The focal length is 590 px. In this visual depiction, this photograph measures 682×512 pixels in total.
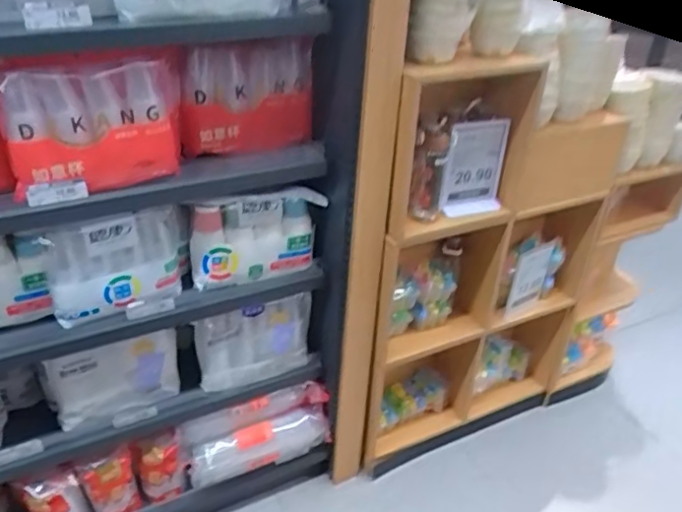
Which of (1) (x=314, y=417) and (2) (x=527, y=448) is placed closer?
(1) (x=314, y=417)

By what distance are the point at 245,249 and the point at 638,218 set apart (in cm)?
109.1

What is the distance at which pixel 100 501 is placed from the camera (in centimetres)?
141.9

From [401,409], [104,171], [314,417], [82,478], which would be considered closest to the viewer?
[104,171]

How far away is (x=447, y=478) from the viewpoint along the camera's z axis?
178.7 centimetres

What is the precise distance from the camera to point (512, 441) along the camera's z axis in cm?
189.7

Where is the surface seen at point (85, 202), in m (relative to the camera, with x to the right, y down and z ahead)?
(-0.492, -0.103, 1.117)

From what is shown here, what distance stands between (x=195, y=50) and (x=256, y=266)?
50.0cm

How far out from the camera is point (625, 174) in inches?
59.79

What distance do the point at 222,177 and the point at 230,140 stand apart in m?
0.084

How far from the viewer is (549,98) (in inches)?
49.87

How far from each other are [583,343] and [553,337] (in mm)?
322

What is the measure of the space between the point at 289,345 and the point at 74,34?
90.5cm

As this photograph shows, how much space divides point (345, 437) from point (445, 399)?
0.342m

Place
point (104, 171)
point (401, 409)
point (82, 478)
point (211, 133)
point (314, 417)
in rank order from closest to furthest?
point (104, 171)
point (211, 133)
point (82, 478)
point (314, 417)
point (401, 409)

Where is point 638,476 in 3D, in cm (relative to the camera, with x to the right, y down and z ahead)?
(91.3, 67.7, 185.5)

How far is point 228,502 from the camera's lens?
65.54 inches

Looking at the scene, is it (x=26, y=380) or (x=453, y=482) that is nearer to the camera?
(x=26, y=380)

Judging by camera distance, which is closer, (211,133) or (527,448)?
(211,133)

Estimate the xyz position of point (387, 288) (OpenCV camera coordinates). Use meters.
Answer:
(0.115, 0.082, 1.484)

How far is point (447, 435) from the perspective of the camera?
6.103 ft

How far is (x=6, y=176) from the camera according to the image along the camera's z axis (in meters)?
1.079

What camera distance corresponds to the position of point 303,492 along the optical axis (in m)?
1.725
